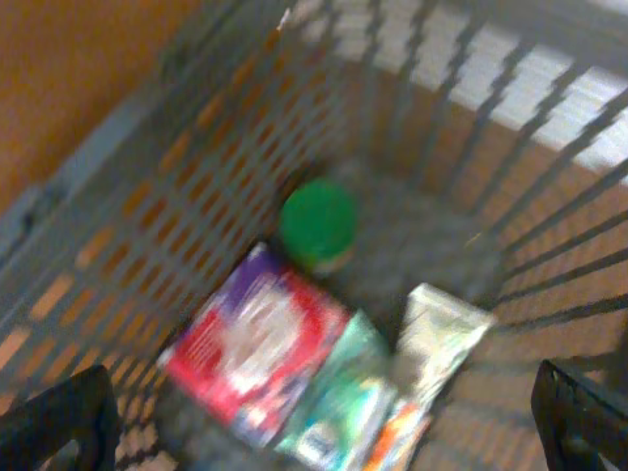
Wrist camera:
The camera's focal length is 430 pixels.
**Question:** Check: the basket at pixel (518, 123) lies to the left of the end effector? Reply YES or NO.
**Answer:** NO

